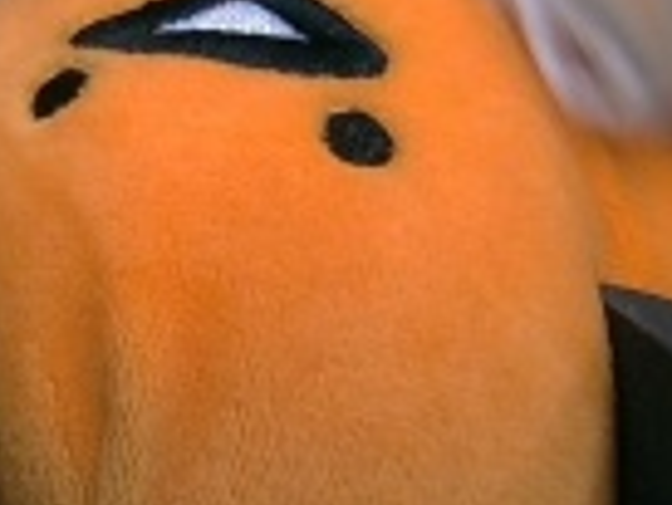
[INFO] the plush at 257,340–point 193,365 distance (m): 0.005
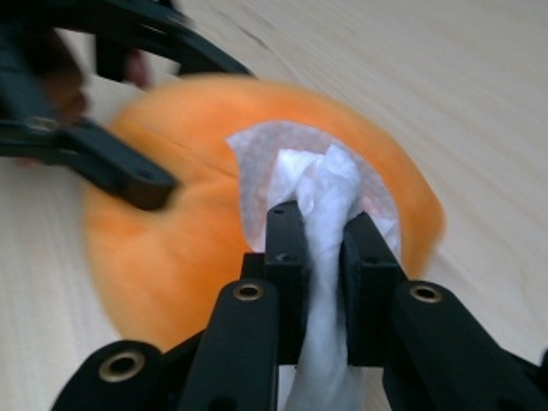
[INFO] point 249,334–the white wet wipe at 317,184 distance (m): 0.050
